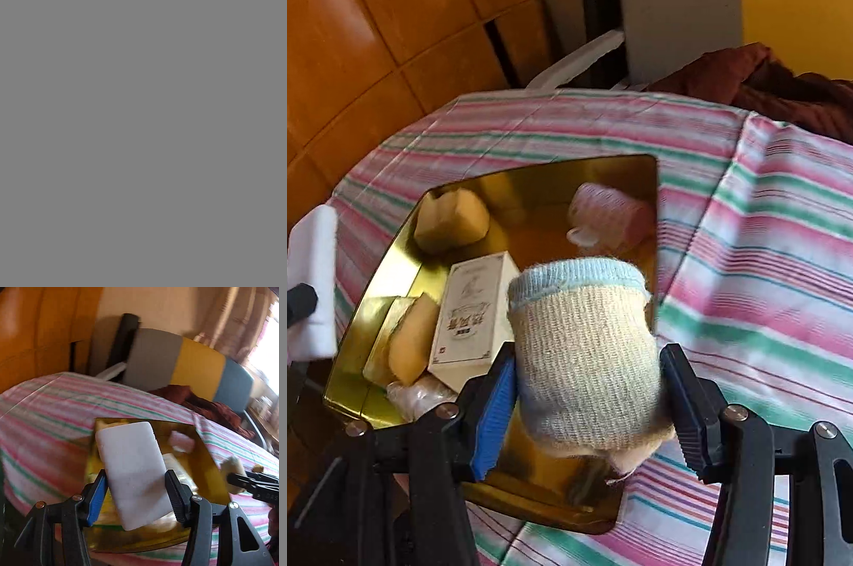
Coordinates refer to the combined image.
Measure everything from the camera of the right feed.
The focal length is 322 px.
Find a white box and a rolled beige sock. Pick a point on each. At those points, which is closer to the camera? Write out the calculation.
White box: pixel (472, 312), depth ≈ 20.8 cm
Rolled beige sock: pixel (581, 349), depth ≈ 9.9 cm
Depths: 9.9 < 20.8
Closer: rolled beige sock
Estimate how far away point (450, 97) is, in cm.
92.5
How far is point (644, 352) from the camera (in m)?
0.103
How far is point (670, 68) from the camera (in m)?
0.816
